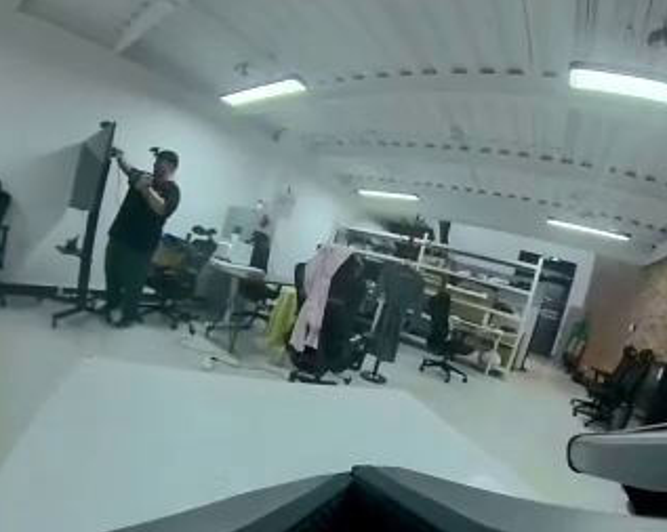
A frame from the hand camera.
Looking at the bare table at column 142, row 436 and the surface at column 367, row 93, the camera sits closer to the bare table at column 142, row 436.
The surface at column 400, row 253 is at a depth of 16.4 feet.
The estimated depth of the surface at column 575, row 280 from the camera is 15.0 feet.
Relative to the camera, the surface at column 468, row 423 sits at a depth of 7.8 feet.
